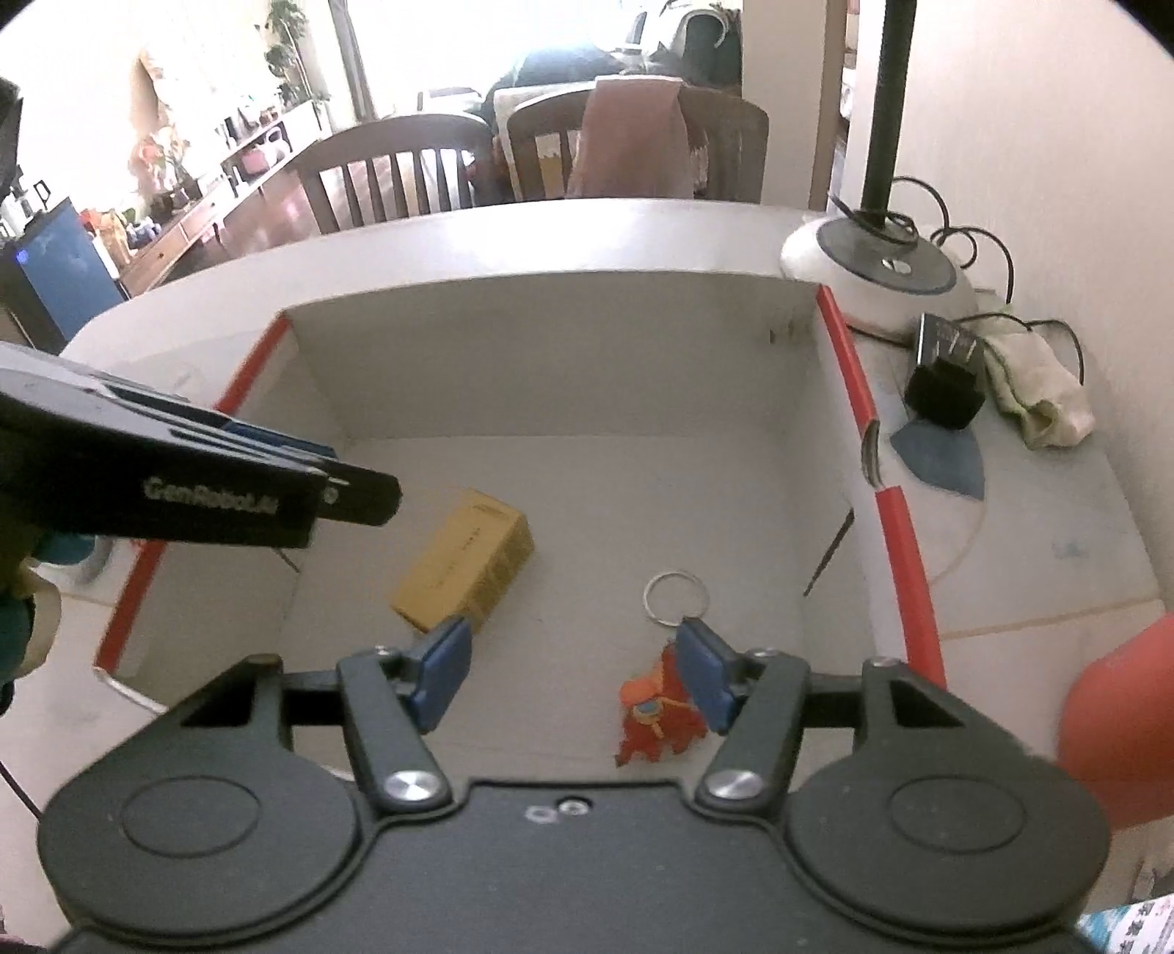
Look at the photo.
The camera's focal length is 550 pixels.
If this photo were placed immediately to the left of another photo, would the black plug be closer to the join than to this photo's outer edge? Yes.
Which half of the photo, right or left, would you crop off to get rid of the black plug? Right.
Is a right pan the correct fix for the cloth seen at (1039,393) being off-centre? Yes.
